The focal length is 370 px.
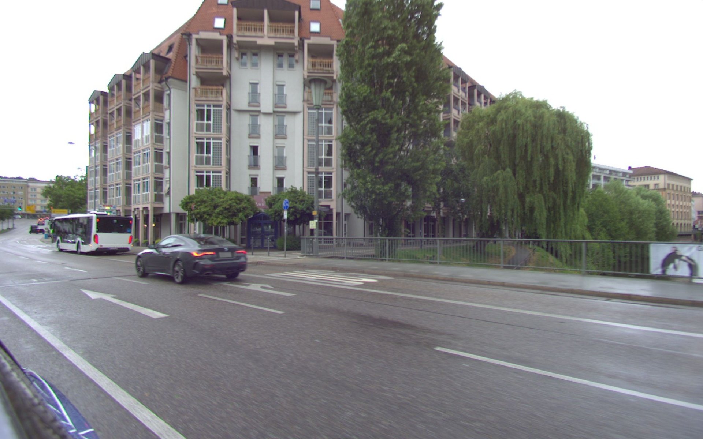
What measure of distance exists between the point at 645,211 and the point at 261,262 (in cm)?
7045

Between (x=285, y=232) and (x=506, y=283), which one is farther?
(x=285, y=232)

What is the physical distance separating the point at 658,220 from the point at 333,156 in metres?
66.8

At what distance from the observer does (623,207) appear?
2325 inches

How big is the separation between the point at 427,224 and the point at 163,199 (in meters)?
29.8

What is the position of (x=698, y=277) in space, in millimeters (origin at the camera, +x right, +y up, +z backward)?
(8812, -1455, -9143)

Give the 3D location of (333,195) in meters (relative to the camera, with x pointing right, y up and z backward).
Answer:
(-1.15, 1.93, -31.87)

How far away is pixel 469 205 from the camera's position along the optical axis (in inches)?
1178

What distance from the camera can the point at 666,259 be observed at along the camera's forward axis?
952 cm

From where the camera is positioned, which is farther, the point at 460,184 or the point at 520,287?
the point at 460,184

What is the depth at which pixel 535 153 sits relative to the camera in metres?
30.6

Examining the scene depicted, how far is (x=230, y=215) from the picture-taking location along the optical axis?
88.3 ft

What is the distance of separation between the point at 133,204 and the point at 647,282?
40738mm

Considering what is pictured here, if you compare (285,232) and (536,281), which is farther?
(285,232)

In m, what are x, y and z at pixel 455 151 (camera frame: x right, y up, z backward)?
(9.39, 5.59, -31.42)

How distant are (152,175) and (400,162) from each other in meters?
25.9

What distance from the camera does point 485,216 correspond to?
3108 cm

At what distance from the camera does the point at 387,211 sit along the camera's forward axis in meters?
22.6

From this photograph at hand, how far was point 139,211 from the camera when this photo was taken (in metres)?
36.3

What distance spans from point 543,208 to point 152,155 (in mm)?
35714

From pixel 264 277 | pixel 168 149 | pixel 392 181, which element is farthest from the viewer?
pixel 168 149

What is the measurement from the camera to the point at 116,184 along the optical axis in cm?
4071

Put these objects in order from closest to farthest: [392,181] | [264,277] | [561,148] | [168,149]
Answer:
[264,277], [392,181], [561,148], [168,149]
